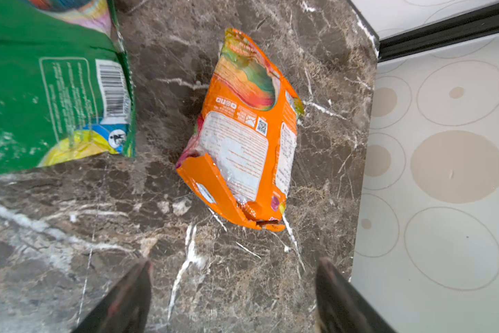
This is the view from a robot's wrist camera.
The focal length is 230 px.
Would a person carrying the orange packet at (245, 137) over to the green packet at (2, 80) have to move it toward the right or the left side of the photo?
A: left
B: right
A
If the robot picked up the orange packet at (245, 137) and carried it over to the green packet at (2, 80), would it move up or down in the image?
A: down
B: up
B
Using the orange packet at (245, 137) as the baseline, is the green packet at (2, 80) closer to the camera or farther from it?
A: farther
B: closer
B
